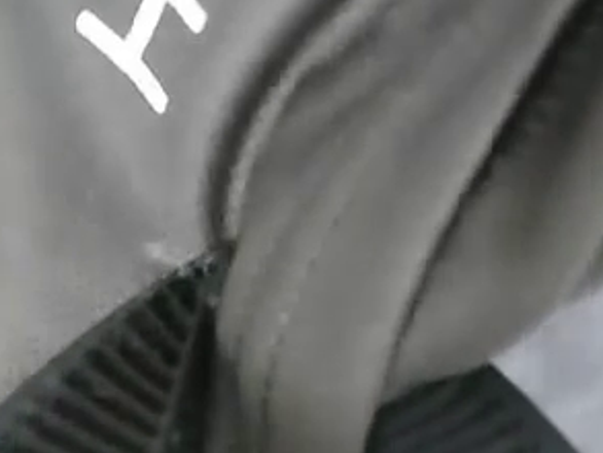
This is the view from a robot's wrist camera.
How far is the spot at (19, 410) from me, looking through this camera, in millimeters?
97 millimeters
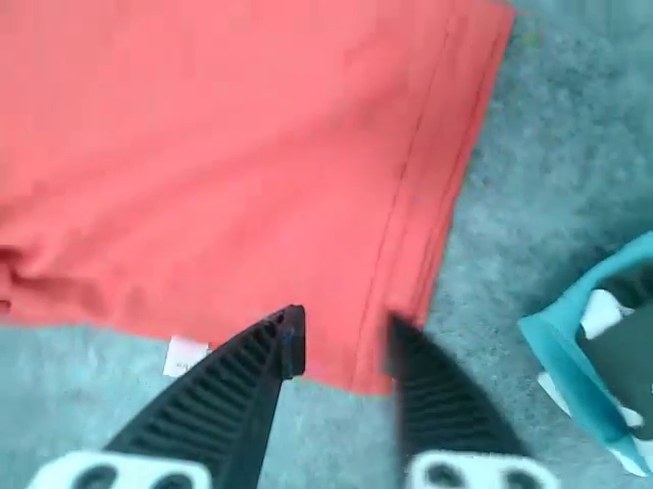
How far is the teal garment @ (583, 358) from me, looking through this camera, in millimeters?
156 millimeters
